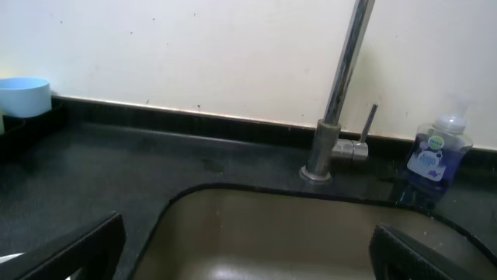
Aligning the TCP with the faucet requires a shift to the right.
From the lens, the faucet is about 40.0 cm away.
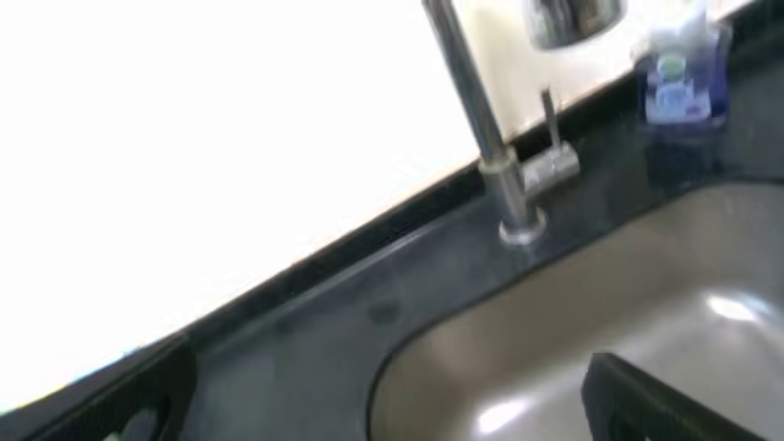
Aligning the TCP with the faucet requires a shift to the right.
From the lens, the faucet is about 37.9 cm away.
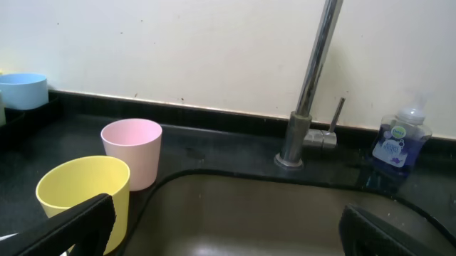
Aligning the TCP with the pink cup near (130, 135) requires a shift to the left.
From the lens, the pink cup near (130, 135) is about 34.6 cm away.
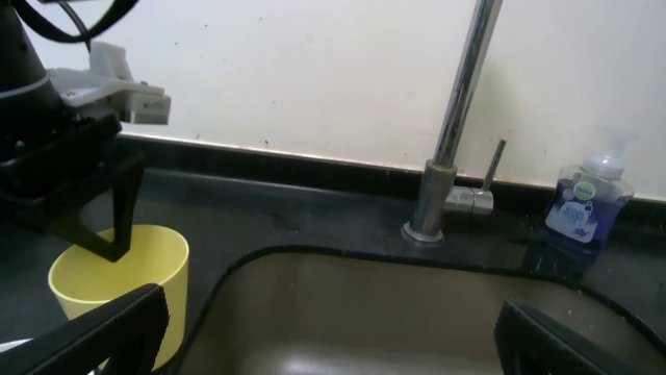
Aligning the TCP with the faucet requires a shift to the right.
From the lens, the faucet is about 42.2 cm away.
